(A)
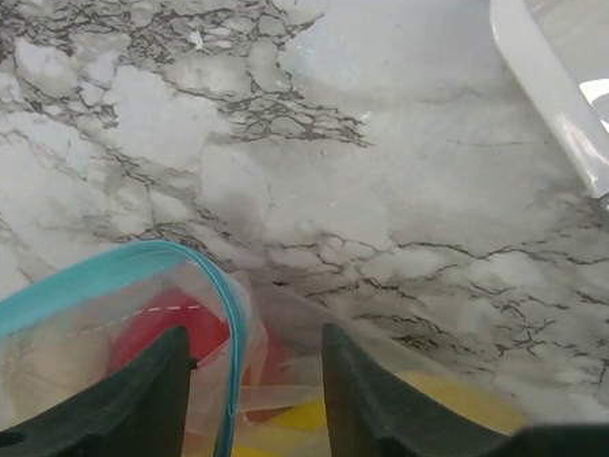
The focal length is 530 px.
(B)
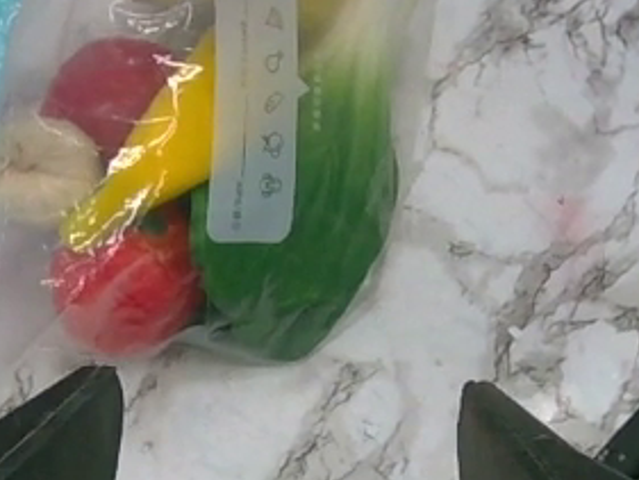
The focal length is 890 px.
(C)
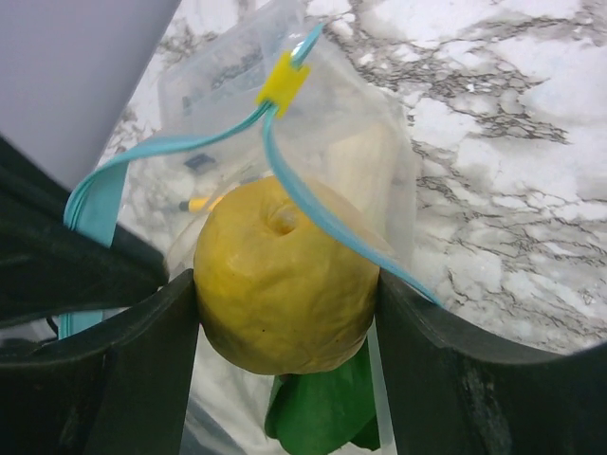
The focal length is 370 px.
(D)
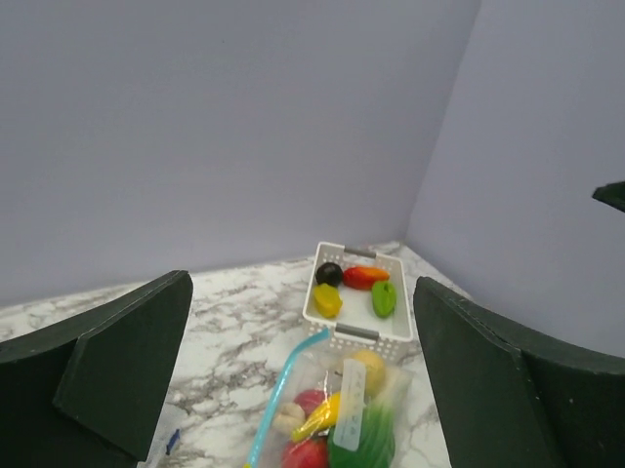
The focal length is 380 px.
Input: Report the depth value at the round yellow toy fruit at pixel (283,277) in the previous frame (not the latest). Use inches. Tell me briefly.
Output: It's roughly 4.3 in from the lens.
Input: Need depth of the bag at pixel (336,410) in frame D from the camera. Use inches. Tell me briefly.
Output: The camera is 20.1 in from the bag at pixel (336,410) in frame D.
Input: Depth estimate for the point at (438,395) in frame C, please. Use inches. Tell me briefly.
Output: The depth is 2.9 in.
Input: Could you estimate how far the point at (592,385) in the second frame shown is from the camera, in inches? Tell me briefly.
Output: Maybe 17.9 in.
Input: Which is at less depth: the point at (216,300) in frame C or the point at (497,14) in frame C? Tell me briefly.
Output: That would be the point at (216,300) in frame C.
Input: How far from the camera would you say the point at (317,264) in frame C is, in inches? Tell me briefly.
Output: 4.4 in from the camera.
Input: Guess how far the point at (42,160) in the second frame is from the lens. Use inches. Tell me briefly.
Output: I'd estimate 13.4 in.
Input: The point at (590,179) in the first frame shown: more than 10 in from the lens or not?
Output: no
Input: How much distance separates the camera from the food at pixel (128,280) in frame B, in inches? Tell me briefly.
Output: The depth is 13.7 in.
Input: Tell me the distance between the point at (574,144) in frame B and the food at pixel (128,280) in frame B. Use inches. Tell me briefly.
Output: Straight line: 10.8 in.
